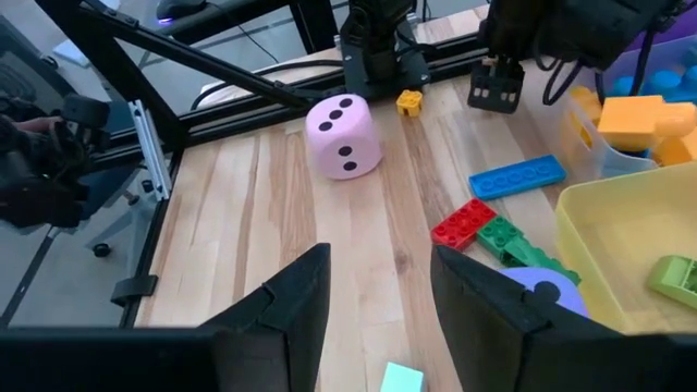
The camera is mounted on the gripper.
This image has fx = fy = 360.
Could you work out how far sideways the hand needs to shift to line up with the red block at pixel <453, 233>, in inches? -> right: 4
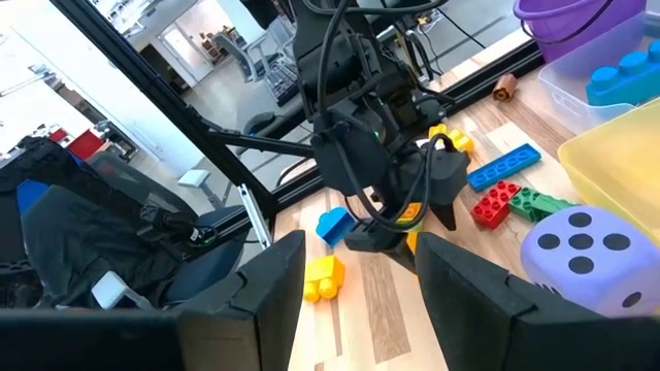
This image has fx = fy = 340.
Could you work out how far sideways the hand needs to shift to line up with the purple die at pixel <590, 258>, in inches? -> right: 8
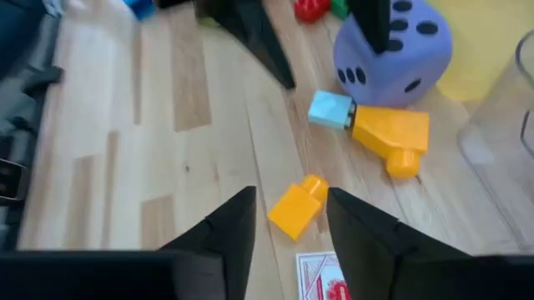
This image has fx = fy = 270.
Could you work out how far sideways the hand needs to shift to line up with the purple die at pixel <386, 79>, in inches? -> right: 4
